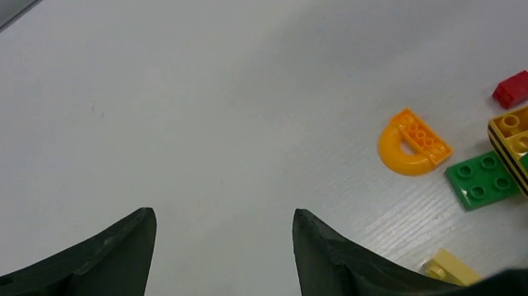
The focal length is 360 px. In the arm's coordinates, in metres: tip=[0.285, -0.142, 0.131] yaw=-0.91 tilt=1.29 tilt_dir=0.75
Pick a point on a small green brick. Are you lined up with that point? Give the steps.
Small green brick: at (482, 182)
Where the gripper would land if it went straight down: (284, 263)
Offset right in the image ≈ 0.141 m
Offset up in the image ≈ 0.045 m
Image right, in the arm's axes = (cos(yaw), sin(yaw)) = (cos(-0.91), sin(-0.91)) = (0.614, -0.790)
Image up, in the arm's axes = (-sin(yaw), cos(yaw)) = (0.790, 0.614)
Move = offset right · image right + offset up · image up = 0.141 · (0.614, -0.790) + 0.045 · (0.790, 0.614) = (0.122, -0.084) m
Goal = tip + move = (0.285, -0.142) + (0.122, -0.084) = (0.407, -0.226) m
Length of the move = √(0.122² + (-0.084)²) = 0.148 m
Lined up (within 0.02 m)? 0.148 ≥ 0.02, so no
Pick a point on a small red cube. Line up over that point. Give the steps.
Small red cube: at (510, 93)
Where the gripper would land if it went straight down: (284, 263)
Offset right in the image ≈ 0.171 m
Offset up in the image ≈ 0.105 m
Image right, in the arm's axes = (cos(yaw), sin(yaw)) = (cos(-0.91), sin(-0.91)) = (0.614, -0.790)
Image up, in the arm's axes = (-sin(yaw), cos(yaw)) = (0.790, 0.614)
Move = offset right · image right + offset up · image up = 0.171 · (0.614, -0.790) + 0.105 · (0.790, 0.614) = (0.188, -0.071) m
Goal = tip + move = (0.285, -0.142) + (0.188, -0.071) = (0.473, -0.213) m
Length of the move = √(0.188² + (-0.071)²) = 0.201 m
Lined up before the move (within 0.02 m)? 0.201 ≥ 0.02, so no
